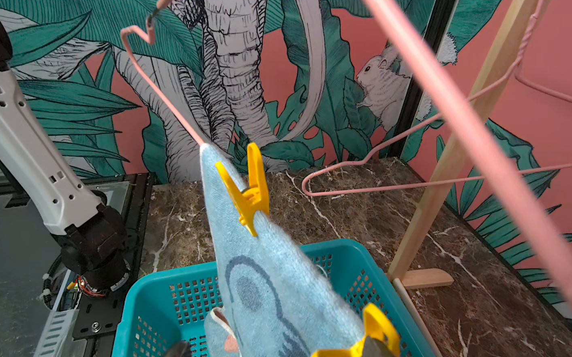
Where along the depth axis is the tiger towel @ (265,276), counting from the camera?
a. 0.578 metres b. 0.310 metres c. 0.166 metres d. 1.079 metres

c.

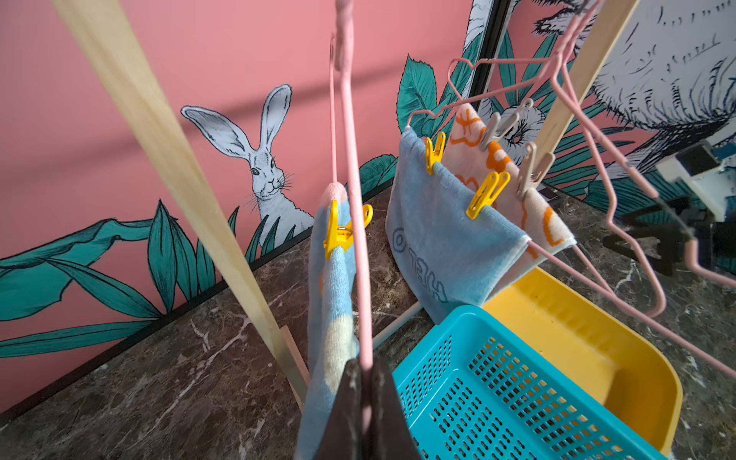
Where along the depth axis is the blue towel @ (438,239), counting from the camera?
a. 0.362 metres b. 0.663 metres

a.

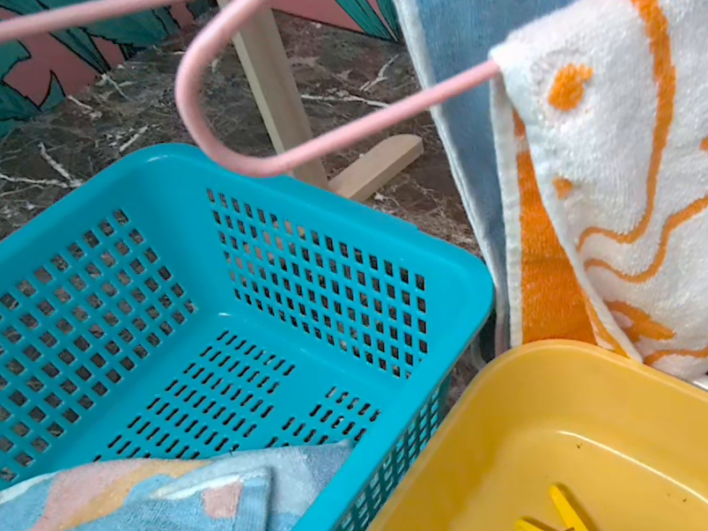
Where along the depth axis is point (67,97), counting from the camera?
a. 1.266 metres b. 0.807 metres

b.

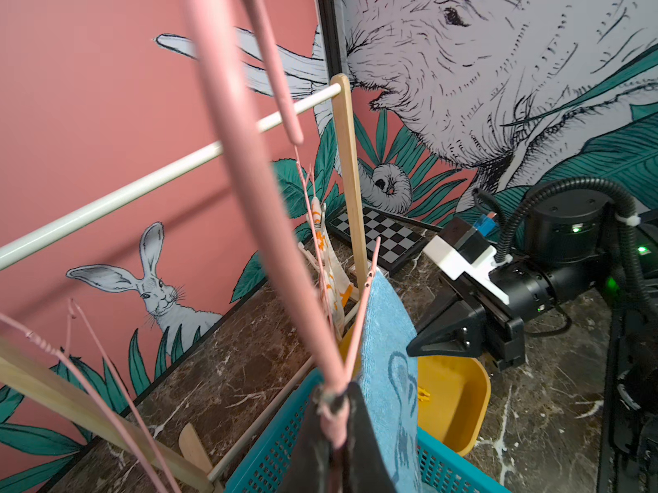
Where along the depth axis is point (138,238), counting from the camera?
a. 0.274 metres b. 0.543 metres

b.

